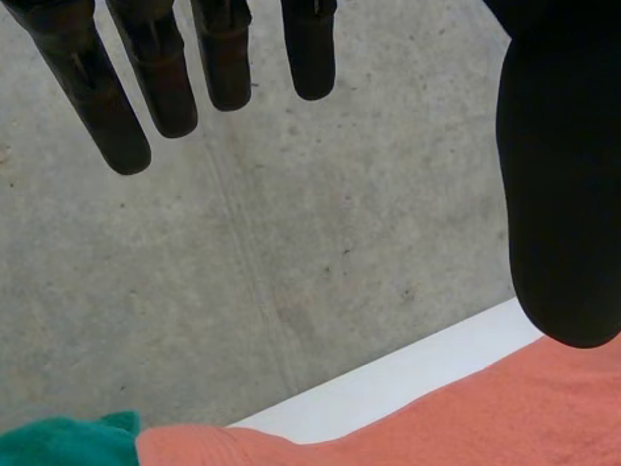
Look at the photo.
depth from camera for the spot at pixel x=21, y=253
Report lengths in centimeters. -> The spot at pixel x=21, y=253 sits about 61.0 cm away.
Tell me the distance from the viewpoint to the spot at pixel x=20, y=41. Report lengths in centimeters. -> 61.9 cm.
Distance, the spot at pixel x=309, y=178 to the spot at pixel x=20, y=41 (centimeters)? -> roughly 38.8 cm
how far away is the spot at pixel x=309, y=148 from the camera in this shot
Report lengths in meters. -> It's roughly 0.740 m from the lens.
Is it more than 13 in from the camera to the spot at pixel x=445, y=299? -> Yes
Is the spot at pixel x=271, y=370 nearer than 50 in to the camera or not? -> Yes
